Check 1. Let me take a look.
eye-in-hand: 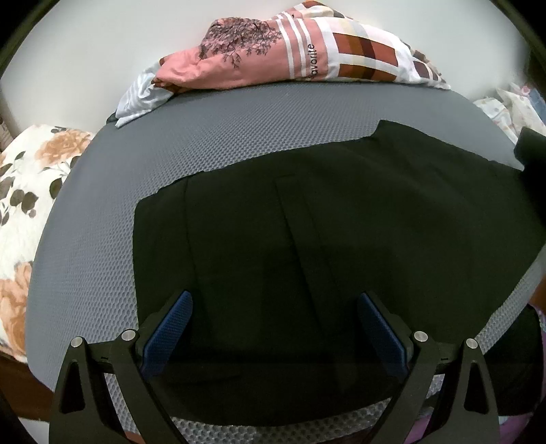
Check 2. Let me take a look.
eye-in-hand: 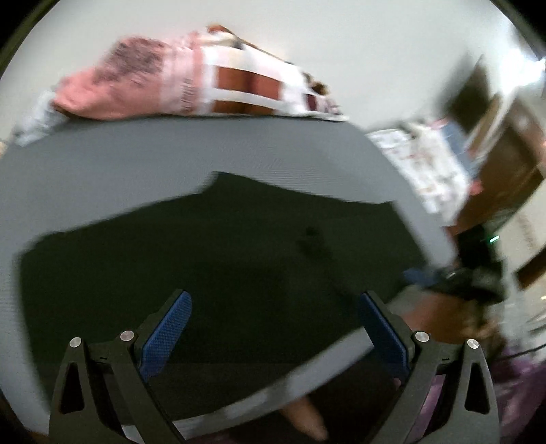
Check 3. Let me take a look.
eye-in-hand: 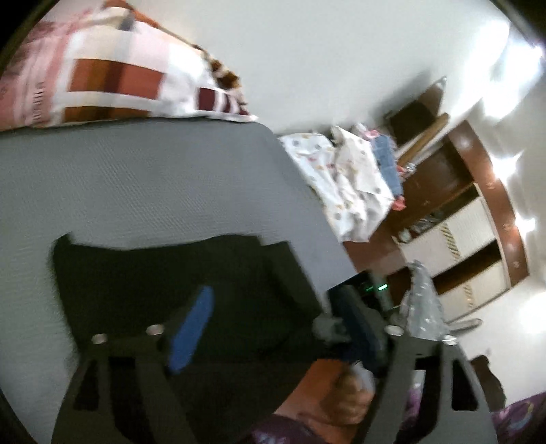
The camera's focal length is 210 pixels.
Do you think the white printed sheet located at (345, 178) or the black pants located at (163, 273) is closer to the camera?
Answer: The black pants
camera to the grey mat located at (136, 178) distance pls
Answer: About 24.1 centimetres
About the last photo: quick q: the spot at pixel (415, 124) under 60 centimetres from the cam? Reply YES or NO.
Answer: NO
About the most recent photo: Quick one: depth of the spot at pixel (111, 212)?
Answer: About 19.5 centimetres
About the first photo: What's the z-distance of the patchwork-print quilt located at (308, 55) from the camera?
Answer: About 27.6 centimetres
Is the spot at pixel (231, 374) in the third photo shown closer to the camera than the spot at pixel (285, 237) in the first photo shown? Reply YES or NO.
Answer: NO
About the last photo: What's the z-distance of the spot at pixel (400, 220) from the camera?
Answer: About 341.3 centimetres
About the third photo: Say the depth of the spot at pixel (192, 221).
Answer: About 27.6 centimetres
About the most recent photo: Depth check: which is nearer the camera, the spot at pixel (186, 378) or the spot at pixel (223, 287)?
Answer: The spot at pixel (186, 378)
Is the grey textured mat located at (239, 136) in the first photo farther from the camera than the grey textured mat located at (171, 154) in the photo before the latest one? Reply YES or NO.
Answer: NO
